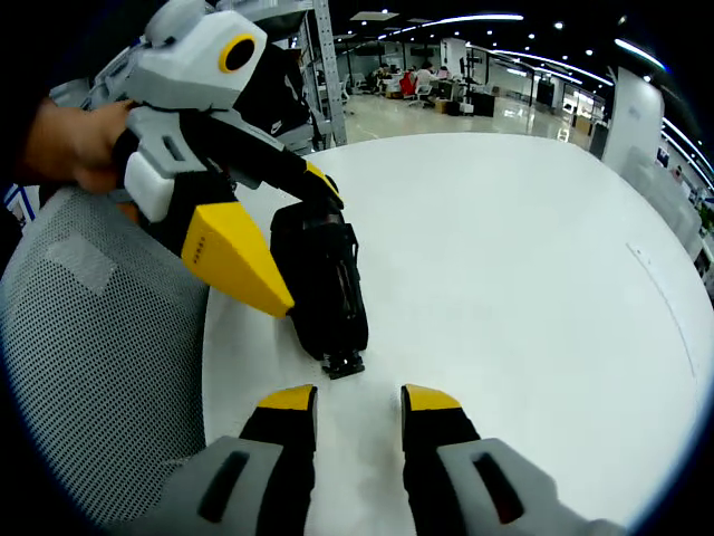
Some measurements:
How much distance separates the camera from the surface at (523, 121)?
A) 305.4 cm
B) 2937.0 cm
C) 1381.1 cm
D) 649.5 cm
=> A) 305.4 cm
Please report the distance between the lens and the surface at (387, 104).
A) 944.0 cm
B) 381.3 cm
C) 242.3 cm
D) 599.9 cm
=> B) 381.3 cm
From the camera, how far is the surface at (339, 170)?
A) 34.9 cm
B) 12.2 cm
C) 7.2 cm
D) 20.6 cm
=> A) 34.9 cm
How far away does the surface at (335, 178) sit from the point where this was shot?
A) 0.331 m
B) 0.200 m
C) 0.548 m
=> A) 0.331 m
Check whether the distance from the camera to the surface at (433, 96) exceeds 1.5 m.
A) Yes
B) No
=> A) Yes
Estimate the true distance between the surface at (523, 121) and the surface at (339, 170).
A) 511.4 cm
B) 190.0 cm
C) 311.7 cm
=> A) 511.4 cm
